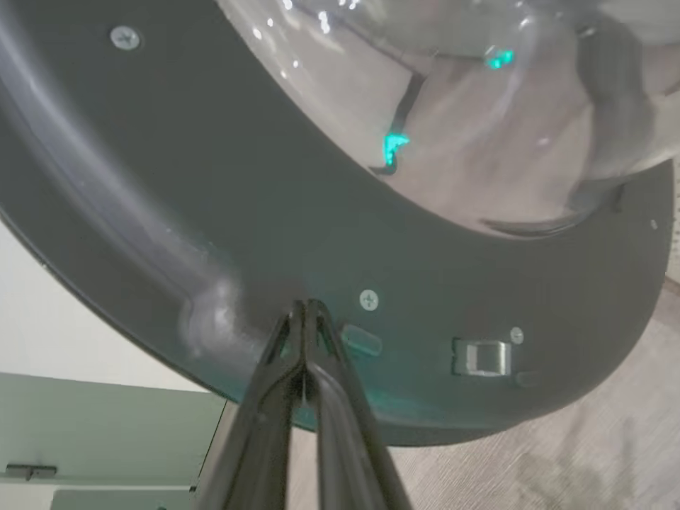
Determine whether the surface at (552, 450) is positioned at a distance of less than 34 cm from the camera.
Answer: No.
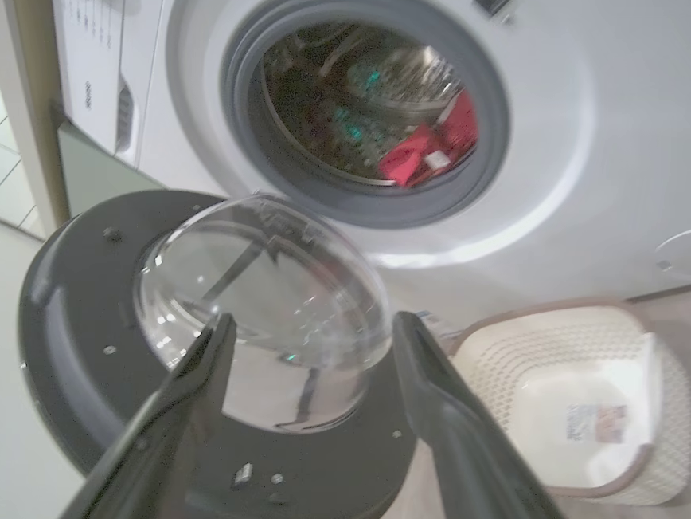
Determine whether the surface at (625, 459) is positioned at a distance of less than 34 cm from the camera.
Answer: No.
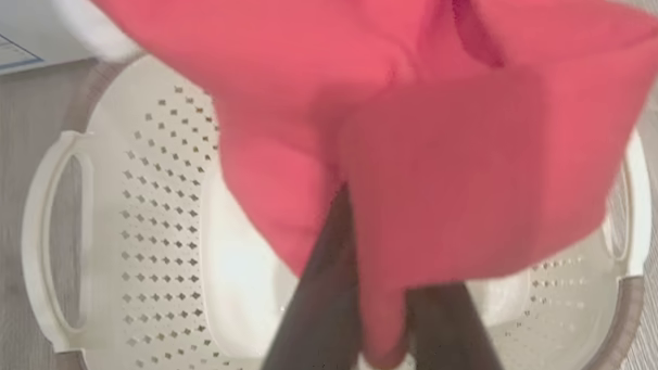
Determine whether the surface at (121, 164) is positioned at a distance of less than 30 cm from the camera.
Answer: No.
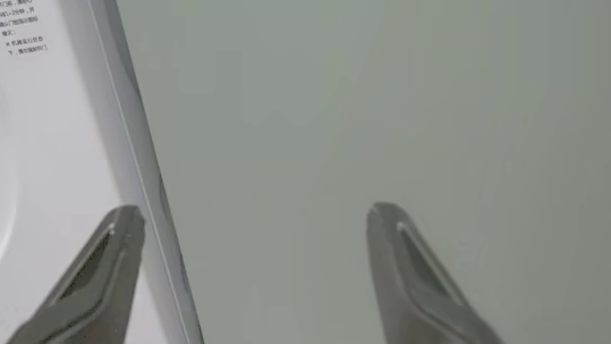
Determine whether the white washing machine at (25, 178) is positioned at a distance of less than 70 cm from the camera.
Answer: Yes.
